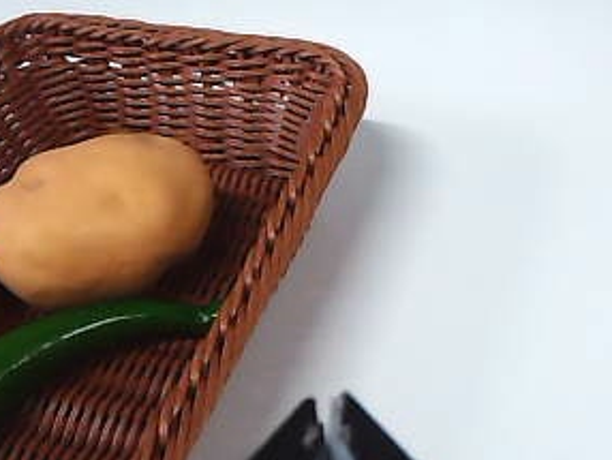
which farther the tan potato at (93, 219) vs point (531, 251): Point (531, 251)
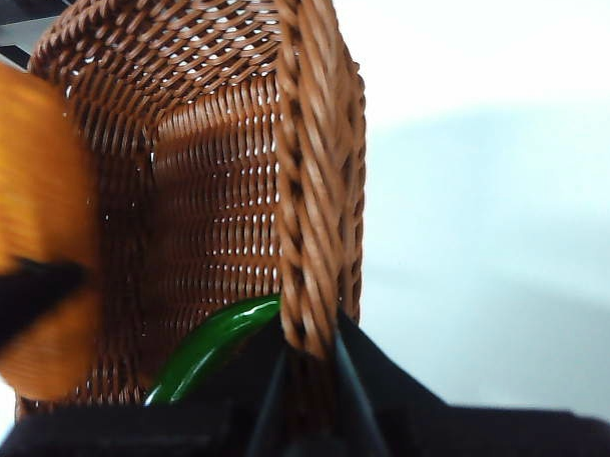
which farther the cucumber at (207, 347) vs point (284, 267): The cucumber at (207, 347)
